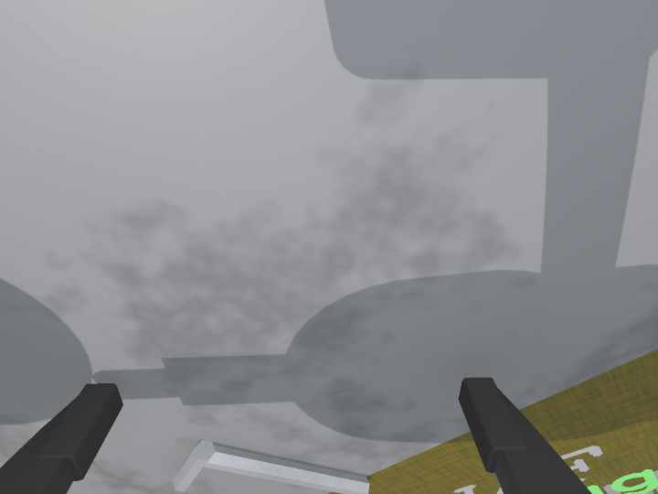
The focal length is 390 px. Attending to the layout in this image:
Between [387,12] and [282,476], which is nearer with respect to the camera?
[387,12]

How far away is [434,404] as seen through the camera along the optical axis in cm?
13.5

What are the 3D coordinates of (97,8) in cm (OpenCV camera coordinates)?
(-3.7, -3.8, 6.3)

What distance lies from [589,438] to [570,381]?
45 millimetres

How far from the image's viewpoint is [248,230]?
89 mm

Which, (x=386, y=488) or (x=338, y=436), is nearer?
(x=338, y=436)

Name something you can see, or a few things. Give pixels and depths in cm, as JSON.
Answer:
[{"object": "hex key", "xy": [266, 469], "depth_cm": 14.7}]

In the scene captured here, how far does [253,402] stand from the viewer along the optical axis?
129 millimetres

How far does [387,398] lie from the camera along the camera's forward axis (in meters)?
0.132

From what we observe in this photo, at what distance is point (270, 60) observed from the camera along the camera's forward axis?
6.8 centimetres

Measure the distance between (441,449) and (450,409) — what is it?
0.029 m

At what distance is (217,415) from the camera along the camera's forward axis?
0.438 feet

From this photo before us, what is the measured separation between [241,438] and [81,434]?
0.058 m

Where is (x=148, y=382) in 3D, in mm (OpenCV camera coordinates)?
(-55, 42, 121)

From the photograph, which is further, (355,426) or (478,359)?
(355,426)

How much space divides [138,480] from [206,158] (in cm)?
14.7

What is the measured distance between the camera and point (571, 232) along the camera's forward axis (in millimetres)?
93

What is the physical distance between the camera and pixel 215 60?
0.068 meters
